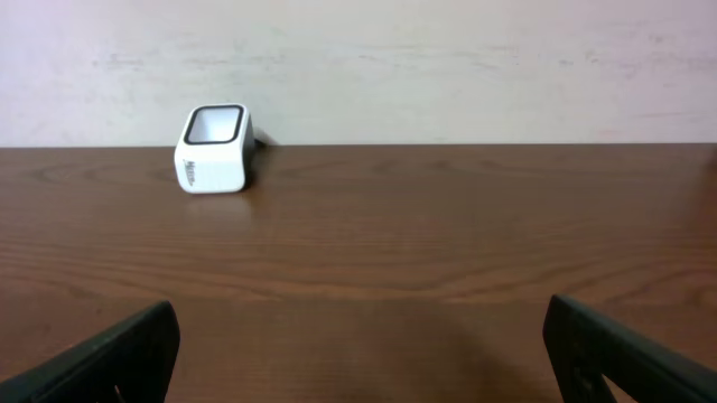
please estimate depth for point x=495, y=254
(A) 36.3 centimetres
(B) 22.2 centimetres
A
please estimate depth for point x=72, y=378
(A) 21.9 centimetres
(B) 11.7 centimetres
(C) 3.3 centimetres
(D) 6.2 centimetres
D
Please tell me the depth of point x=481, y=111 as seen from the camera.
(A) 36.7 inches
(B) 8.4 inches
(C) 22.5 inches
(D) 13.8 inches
C
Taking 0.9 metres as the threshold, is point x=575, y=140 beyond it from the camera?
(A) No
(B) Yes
A
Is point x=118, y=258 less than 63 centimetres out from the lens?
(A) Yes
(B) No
A
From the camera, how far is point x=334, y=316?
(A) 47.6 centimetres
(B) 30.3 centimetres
B
